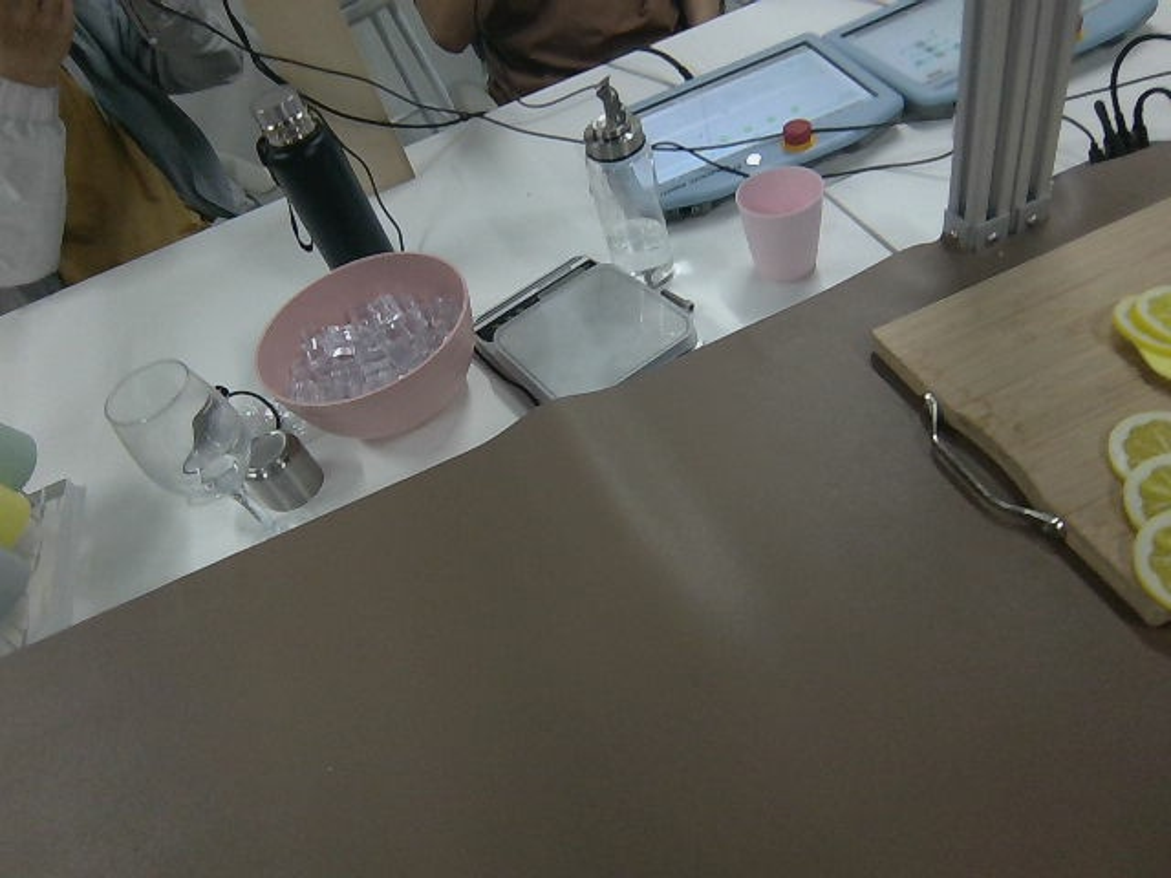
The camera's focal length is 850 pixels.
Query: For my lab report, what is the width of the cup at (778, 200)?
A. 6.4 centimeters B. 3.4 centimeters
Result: A. 6.4 centimeters
